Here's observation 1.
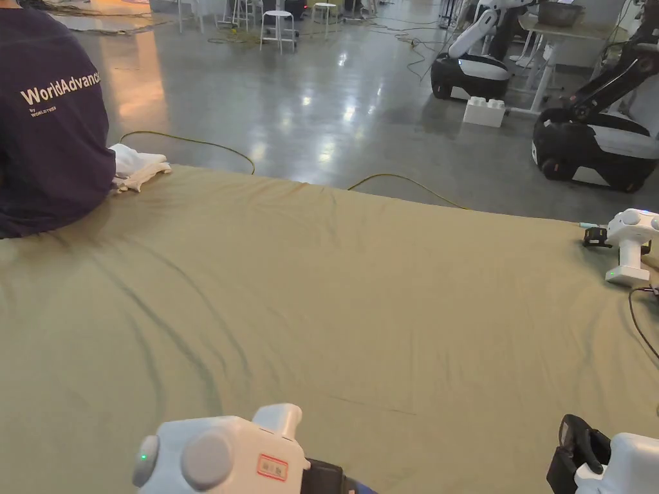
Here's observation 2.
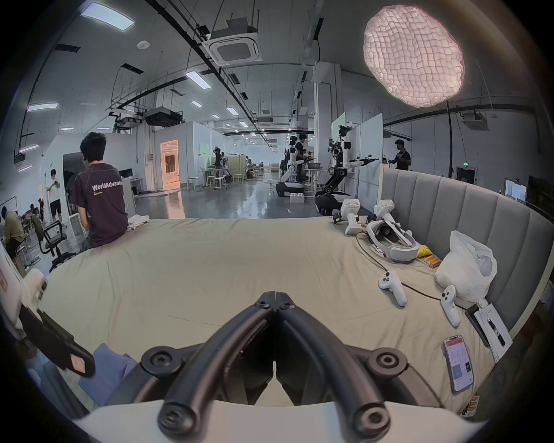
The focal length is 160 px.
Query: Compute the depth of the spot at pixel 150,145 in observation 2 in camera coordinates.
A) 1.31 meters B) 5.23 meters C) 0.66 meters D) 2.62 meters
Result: B) 5.23 meters
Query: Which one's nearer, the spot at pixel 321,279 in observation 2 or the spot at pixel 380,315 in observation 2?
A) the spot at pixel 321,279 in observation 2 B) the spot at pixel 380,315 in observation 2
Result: B) the spot at pixel 380,315 in observation 2
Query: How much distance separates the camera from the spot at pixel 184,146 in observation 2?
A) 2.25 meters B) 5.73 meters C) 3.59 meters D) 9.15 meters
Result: B) 5.73 meters
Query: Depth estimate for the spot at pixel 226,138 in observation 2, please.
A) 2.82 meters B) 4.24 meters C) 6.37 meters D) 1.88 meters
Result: C) 6.37 meters
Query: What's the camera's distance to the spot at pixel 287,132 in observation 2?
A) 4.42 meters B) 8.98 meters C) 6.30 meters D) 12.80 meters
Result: C) 6.30 meters
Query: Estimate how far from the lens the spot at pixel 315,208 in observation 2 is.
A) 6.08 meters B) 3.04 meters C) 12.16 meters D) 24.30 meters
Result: B) 3.04 meters
